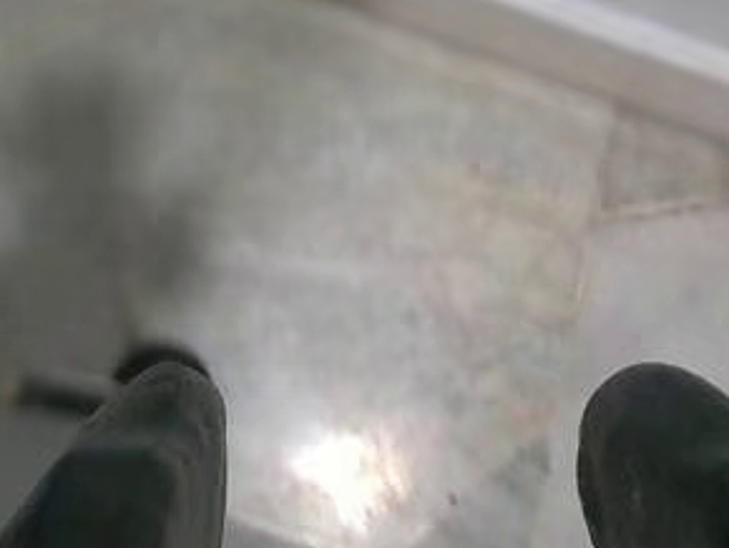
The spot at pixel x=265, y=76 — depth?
63 centimetres

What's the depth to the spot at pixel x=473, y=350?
64 centimetres

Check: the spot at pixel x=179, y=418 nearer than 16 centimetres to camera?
Yes

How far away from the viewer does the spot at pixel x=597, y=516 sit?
10 centimetres

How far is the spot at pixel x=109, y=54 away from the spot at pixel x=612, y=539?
57 centimetres

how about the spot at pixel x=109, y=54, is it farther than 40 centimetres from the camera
Yes

